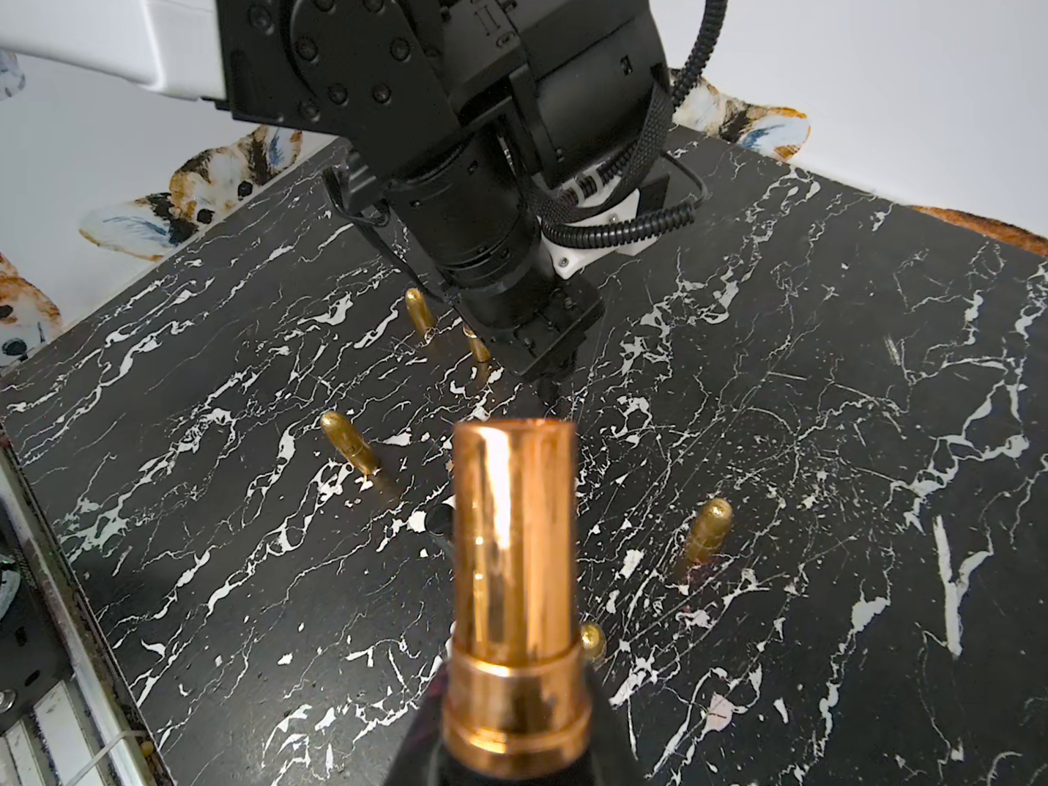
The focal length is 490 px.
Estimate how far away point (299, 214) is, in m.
0.573
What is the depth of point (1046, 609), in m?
0.291
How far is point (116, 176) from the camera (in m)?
0.560
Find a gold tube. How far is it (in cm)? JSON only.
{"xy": [516, 716], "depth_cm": 6.1}
